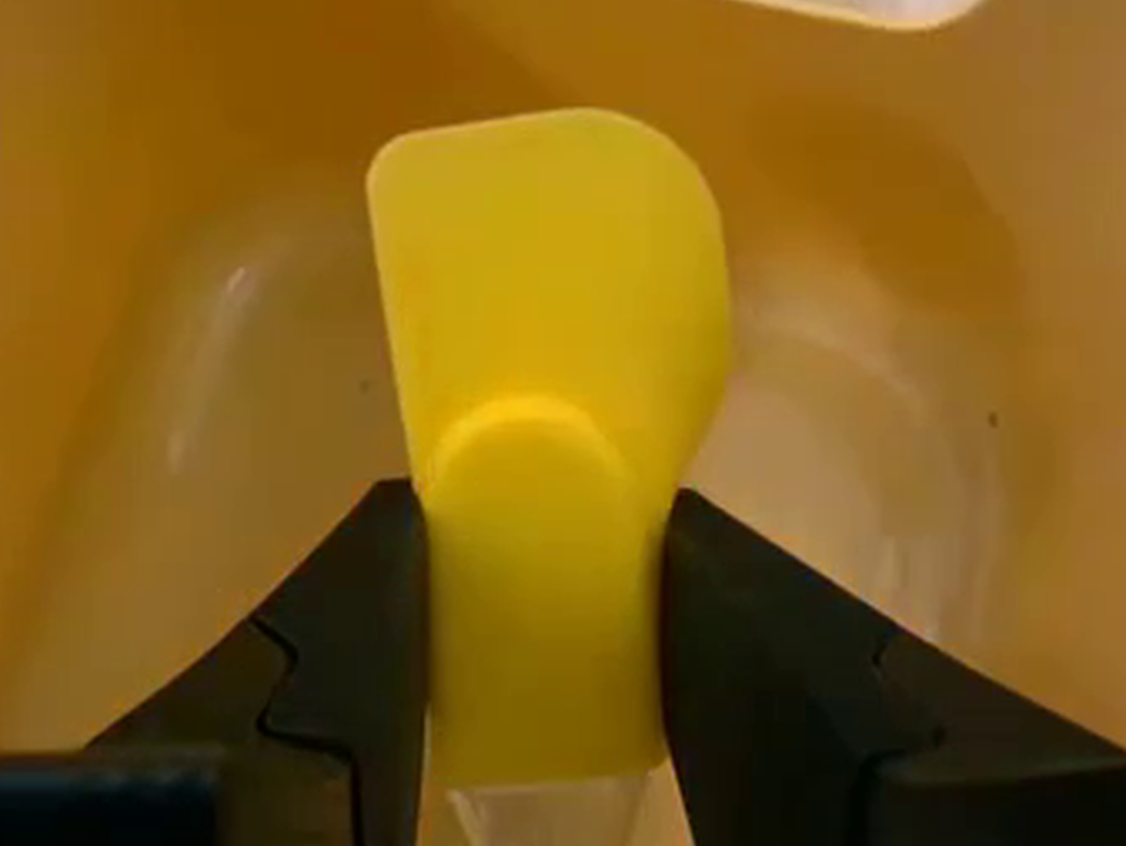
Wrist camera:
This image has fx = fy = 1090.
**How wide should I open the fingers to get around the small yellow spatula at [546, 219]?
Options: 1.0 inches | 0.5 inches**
1.0 inches

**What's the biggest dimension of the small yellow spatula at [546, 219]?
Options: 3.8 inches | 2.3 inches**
2.3 inches

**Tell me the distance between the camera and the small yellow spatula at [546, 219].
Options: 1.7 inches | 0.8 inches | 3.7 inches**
3.7 inches

